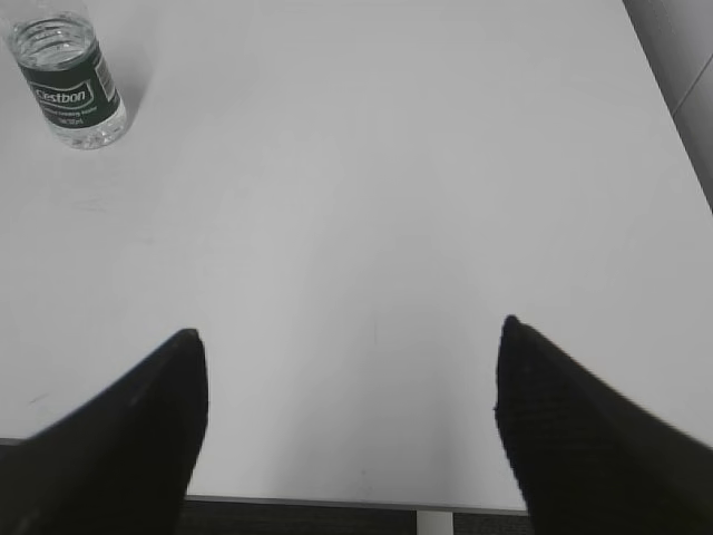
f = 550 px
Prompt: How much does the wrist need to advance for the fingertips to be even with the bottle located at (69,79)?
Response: Approximately 30.0 cm.

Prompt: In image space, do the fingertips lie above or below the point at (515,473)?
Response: Above.

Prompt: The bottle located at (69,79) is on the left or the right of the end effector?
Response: Left.

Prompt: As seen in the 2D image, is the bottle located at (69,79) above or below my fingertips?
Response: Above.

